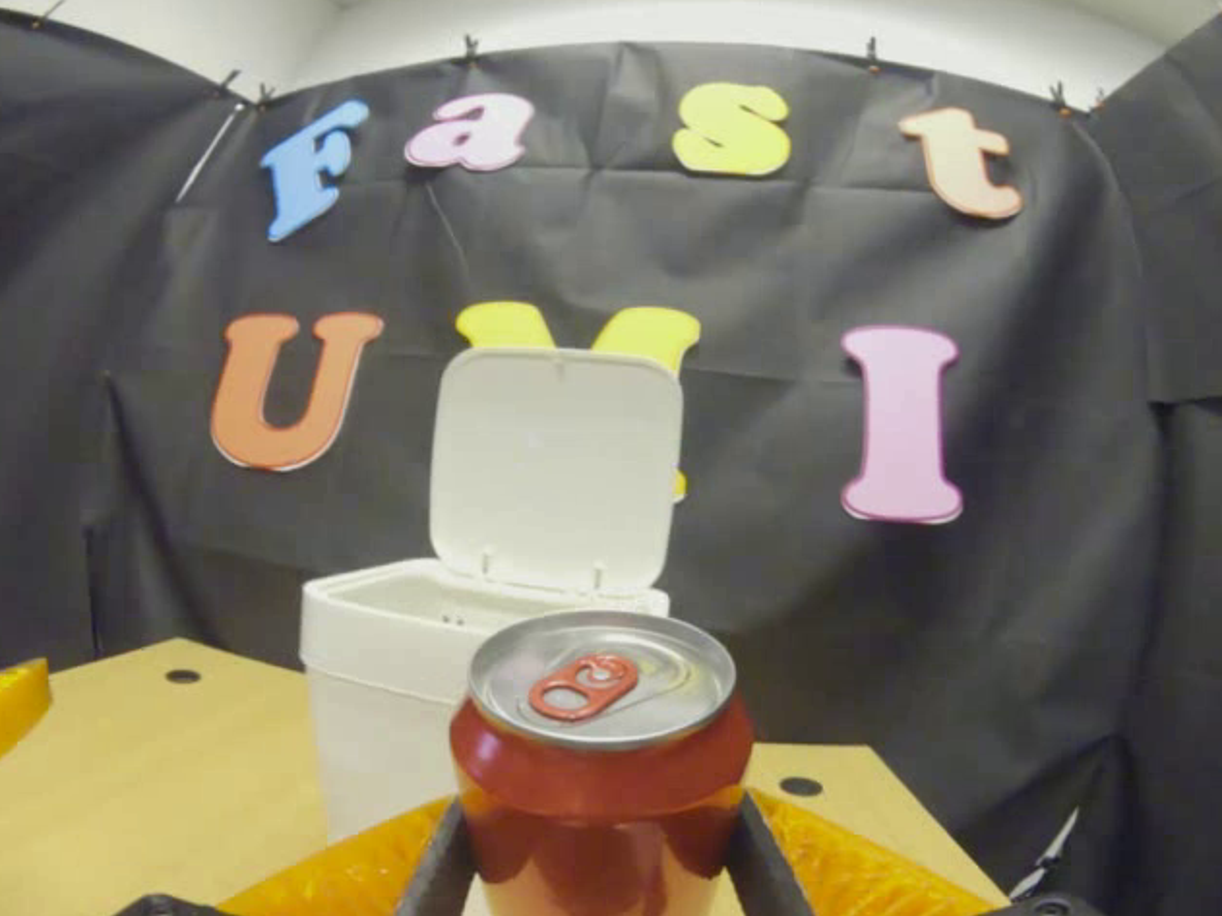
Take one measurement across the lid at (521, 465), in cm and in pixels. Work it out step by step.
True size ≈ 19.6 cm
Edge pixels: (433, 456), (674, 481)
Apparent size = √((674 - 433)² + (481 - 456)²) = 242 px
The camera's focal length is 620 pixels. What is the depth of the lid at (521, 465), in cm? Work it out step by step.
Depth = focal length × true size / apparent size = 620 × 19.6 / 242 = 50.2 cm
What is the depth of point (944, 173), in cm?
72.6
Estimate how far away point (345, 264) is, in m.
0.884
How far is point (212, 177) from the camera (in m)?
0.903
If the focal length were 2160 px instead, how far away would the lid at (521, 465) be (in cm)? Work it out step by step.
Depth = focal length × true size / apparent size = 2160 × 19.6 / 242 = 174.9 cm
